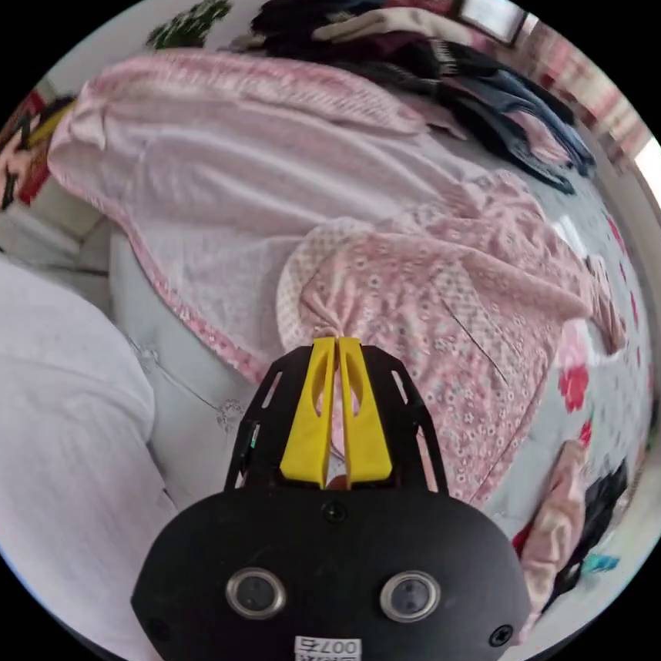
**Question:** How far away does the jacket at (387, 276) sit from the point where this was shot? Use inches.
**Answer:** ~8.2 in

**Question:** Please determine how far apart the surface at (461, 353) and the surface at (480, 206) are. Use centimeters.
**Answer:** ~19.9 cm

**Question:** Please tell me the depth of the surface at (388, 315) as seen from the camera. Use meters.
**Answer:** ~0.207 m

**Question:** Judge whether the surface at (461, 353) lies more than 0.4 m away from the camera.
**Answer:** No

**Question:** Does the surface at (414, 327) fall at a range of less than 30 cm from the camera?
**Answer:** Yes

